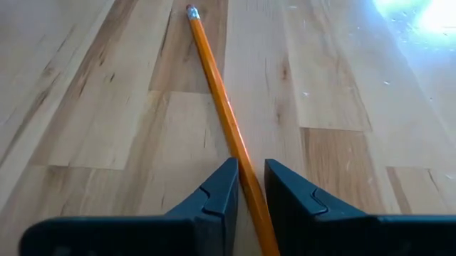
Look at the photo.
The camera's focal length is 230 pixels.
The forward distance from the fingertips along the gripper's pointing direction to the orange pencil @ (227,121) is 0.02 meters.
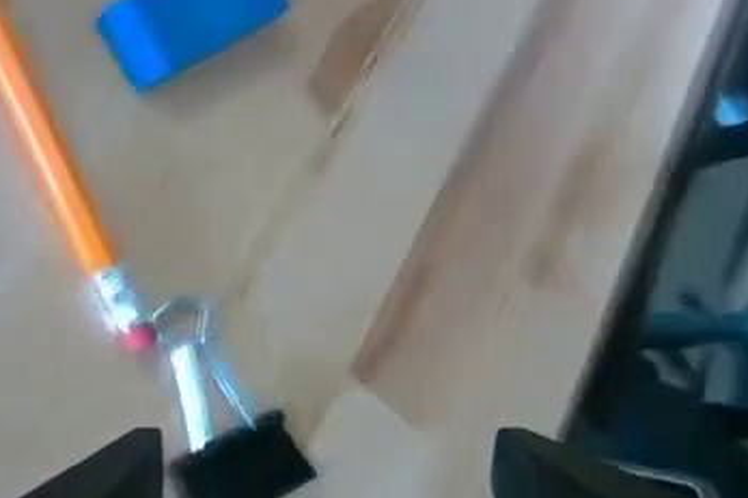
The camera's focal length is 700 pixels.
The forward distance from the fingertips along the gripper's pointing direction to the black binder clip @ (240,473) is 0.06 meters.
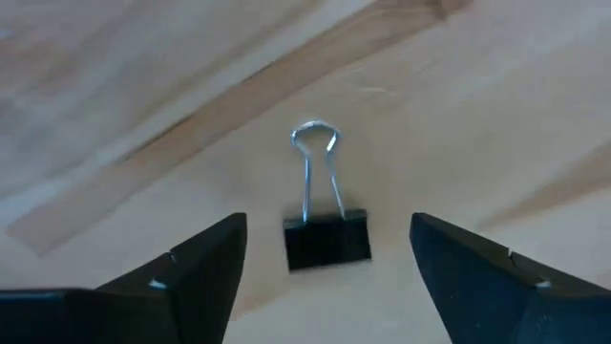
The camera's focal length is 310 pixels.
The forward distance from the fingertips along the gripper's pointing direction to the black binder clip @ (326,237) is 0.02 meters.
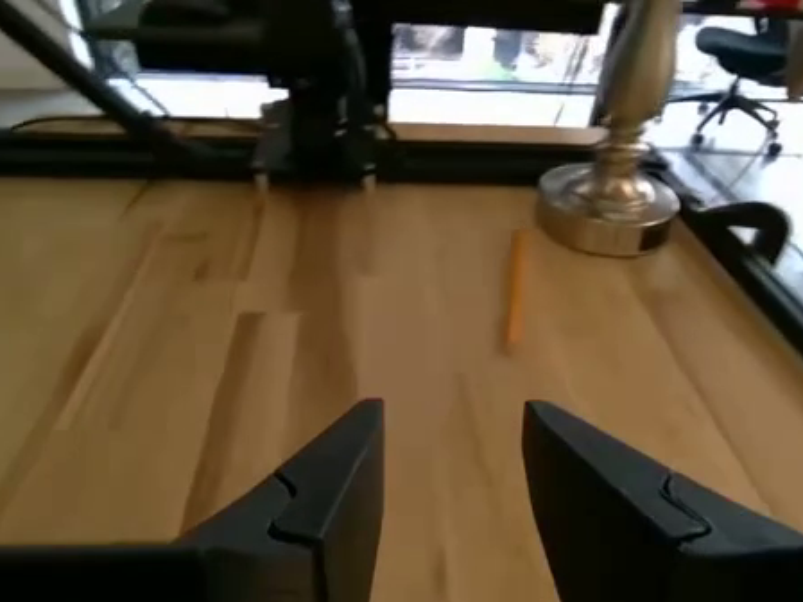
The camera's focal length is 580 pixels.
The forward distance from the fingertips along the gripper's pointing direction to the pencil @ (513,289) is 0.34 meters.
